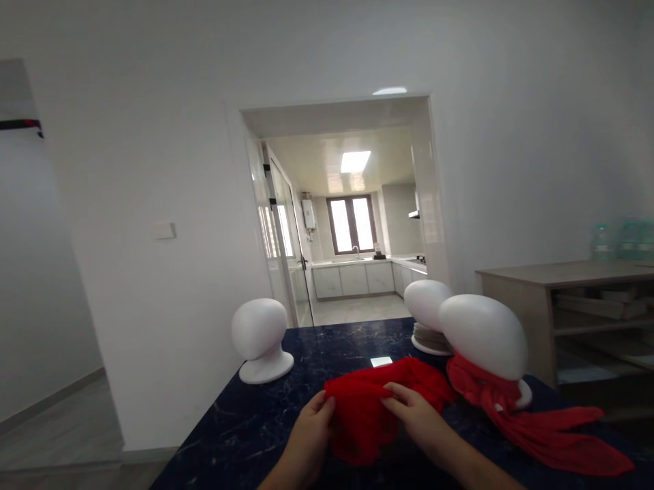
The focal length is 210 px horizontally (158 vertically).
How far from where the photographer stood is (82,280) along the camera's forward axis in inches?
42.56

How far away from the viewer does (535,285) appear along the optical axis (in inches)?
27.39

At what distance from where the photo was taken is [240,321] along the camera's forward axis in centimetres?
62.7

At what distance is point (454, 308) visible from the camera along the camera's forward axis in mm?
488

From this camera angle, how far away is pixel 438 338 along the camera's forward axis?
64.1 cm

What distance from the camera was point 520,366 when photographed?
39.5 cm

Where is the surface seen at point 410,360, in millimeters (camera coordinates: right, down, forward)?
(241, 442, 587)

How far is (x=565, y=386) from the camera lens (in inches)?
27.73

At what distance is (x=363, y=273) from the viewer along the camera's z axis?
3739 millimetres

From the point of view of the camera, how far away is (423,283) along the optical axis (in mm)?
717

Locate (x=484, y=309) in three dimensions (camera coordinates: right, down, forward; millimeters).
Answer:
(349, 190, 448)

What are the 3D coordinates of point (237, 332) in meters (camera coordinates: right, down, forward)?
(-0.260, 0.339, 0.629)

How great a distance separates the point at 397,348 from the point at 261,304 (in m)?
0.505

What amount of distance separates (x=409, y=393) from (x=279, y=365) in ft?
1.365
